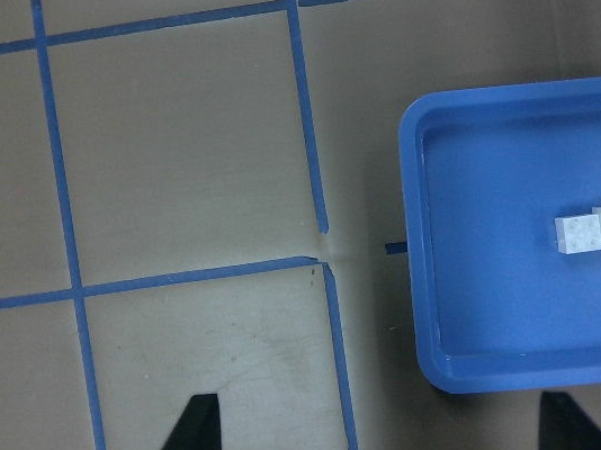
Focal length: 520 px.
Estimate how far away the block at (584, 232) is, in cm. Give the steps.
Real size ≈ 3.6 cm
Opposite edges: (558, 236), (600, 231)
Apparent size = √((600 - 558)² + (236 - 231)²) = 42 px
Depth = focal length × real size / apparent size = 520 × 3.6 / 42 = 44.6 cm
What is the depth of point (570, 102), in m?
0.466
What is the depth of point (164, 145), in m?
0.494
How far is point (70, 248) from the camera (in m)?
0.499
